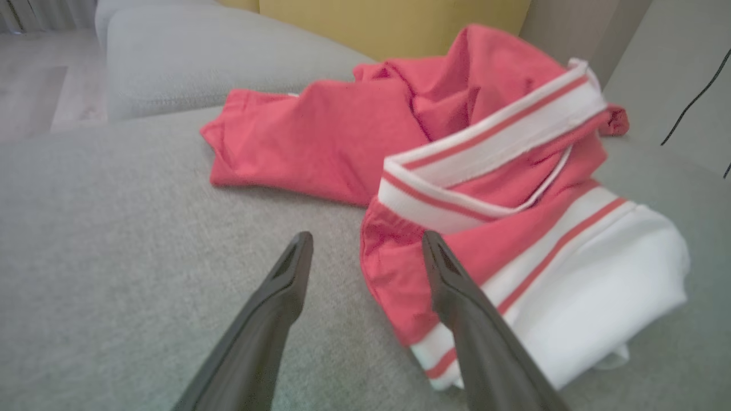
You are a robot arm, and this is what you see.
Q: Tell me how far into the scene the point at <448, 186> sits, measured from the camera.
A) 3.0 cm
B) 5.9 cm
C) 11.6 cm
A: C) 11.6 cm
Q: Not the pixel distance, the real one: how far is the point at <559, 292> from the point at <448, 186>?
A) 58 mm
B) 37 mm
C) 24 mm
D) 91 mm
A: A) 58 mm
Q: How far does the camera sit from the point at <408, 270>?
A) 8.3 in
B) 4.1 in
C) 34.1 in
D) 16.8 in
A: B) 4.1 in
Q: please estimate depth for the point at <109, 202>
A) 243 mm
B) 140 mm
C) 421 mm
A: B) 140 mm
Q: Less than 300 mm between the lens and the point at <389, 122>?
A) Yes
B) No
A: A) Yes
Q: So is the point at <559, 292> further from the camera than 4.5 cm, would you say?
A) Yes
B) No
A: A) Yes
